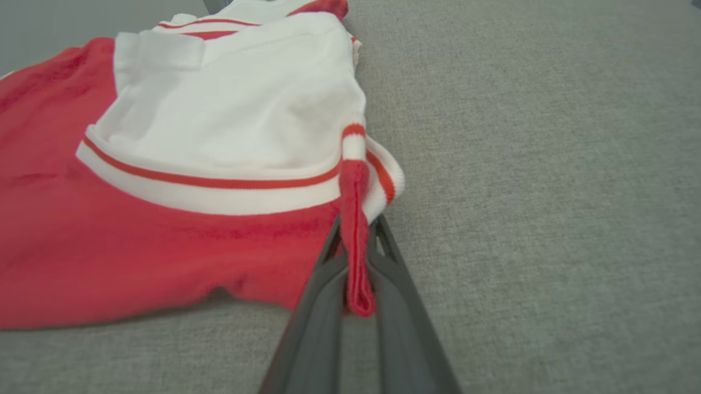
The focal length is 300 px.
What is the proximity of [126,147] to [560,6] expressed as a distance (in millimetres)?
293

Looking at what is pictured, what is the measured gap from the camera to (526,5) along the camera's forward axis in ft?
0.710

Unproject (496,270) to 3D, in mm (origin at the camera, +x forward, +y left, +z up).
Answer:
(105, -51, -26)

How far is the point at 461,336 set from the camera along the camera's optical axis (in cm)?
9.5

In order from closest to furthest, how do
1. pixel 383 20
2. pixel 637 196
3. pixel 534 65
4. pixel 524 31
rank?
pixel 637 196
pixel 534 65
pixel 524 31
pixel 383 20

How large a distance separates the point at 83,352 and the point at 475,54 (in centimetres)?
23.7

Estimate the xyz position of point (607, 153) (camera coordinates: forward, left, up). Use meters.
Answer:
(0.127, -0.111, 0.019)

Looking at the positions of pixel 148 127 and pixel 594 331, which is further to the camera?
pixel 148 127

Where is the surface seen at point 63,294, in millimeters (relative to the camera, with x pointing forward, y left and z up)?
(114, 114, -39)

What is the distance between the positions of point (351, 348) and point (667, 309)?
102mm

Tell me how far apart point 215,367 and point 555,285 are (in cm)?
11.7

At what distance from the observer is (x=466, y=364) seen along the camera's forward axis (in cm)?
9.1

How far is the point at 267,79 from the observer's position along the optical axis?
150 millimetres

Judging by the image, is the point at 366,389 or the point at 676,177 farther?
the point at 676,177

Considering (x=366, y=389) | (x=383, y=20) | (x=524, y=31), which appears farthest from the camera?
(x=383, y=20)

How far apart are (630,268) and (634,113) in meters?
0.086

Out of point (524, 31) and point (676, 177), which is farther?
point (524, 31)

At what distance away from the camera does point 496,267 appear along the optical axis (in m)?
0.105

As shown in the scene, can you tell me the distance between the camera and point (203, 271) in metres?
0.108

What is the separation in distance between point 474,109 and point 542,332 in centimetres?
10.4

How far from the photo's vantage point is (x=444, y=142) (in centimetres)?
14.0

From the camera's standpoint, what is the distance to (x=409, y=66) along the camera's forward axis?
7.05 inches

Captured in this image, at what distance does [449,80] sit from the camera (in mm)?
168
